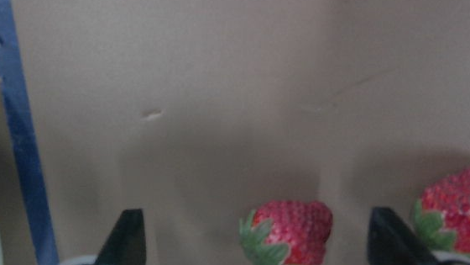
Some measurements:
The red strawberry seen at (451, 217) - up or down from the gripper's centerline in the wrist image?
up
Does the red strawberry seen at (451, 217) appear on the left or right relative to the tool tip?
right
